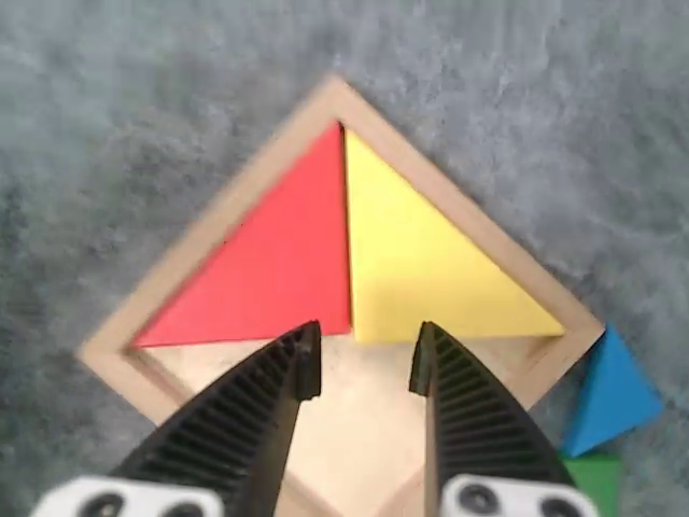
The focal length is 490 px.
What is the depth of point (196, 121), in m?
0.164
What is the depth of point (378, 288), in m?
0.158
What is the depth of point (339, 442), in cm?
16.6
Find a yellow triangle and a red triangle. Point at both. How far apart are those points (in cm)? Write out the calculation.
Yellow triangle: at (417, 271), depth ~ 15.9 cm
Red triangle: at (276, 277), depth ~ 15.8 cm
Difference across the image ~ 4.6 cm
Depth difference = 15.9 - 15.8 = 0.1 cm
Distance = sqrt(difference across the image**2 + depth difference**2) = sqrt(4.6**2 + 0.1**2) = 4.6 cm
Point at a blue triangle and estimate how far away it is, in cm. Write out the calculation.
Position in the image: (618, 401)
Edge pixels: (583, 388), (658, 414)
Apparent span = sqrt((658 - 583)**2 + (414 - 388)**2) = 79 px
Physical span ~ 2.6 cm
Depth = focal length * physical span / apparent span = 490 * 2.6 / 79 = 16.1 cm
